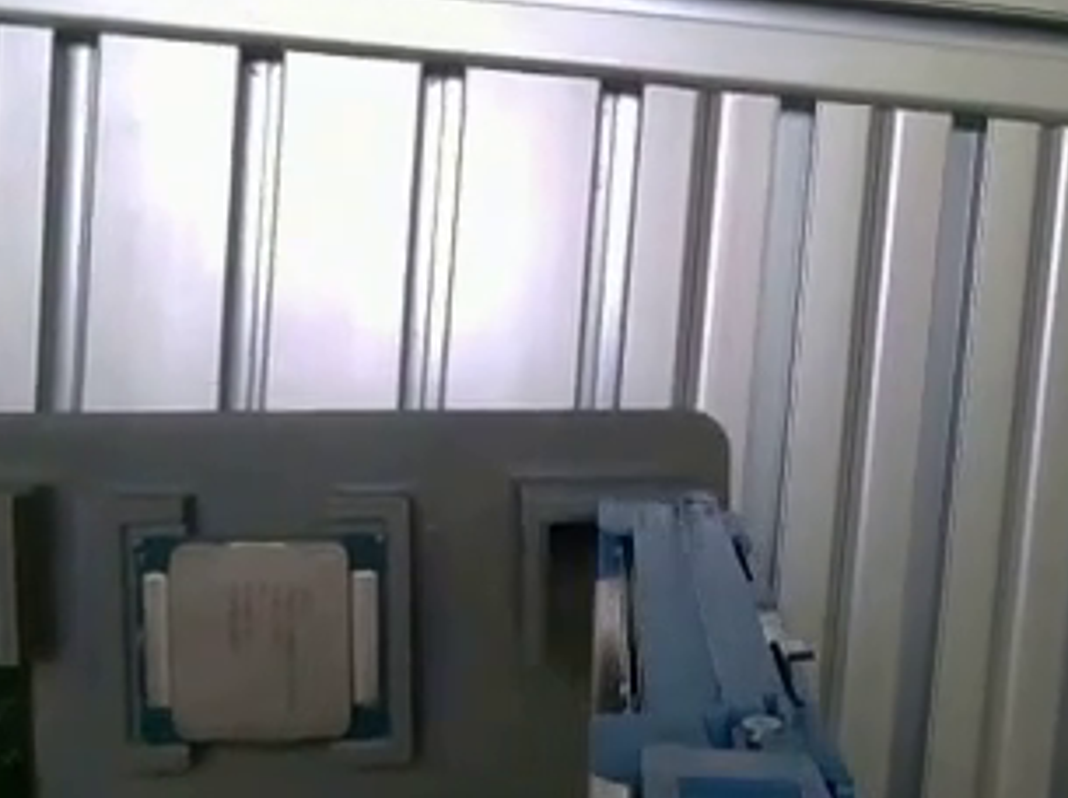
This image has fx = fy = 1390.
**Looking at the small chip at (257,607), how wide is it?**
Around 0.037 metres, I'd say.

